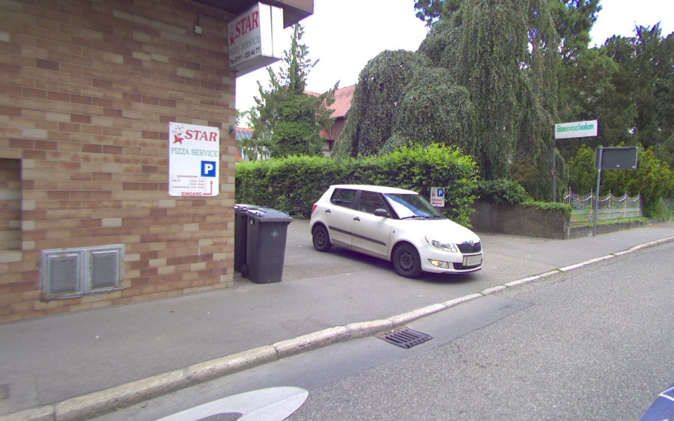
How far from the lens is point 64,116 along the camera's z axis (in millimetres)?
4399

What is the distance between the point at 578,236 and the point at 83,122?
14.6 m

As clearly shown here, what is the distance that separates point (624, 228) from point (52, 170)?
65.1 ft

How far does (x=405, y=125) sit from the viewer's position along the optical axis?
12.5 metres

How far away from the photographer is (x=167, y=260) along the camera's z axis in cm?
516

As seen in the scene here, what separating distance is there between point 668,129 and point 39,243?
31649 millimetres

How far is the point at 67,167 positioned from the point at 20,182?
423 mm

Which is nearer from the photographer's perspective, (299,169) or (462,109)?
(462,109)

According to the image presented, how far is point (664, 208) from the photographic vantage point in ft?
71.7

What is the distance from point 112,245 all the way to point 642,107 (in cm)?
3164

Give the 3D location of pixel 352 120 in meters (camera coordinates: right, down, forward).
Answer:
(0.56, -3.00, 13.77)

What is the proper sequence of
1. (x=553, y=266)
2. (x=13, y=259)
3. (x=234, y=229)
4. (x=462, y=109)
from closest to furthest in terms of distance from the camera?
(x=13, y=259), (x=234, y=229), (x=553, y=266), (x=462, y=109)

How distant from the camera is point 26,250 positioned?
4286 millimetres

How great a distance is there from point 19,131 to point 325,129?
113 ft

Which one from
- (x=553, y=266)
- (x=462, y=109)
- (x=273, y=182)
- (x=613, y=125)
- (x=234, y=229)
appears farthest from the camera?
(x=613, y=125)

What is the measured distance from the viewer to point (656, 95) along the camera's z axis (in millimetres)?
24498

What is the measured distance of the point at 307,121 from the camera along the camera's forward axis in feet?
107

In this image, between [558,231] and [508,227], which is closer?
[558,231]

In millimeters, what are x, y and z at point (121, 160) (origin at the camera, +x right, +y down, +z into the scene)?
(-2554, -573, 4842)

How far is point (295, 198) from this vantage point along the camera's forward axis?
1632 centimetres

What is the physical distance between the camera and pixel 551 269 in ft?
26.7

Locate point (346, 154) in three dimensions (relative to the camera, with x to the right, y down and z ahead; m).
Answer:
(0.36, -1.95, 14.58)

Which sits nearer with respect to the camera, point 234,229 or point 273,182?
point 234,229
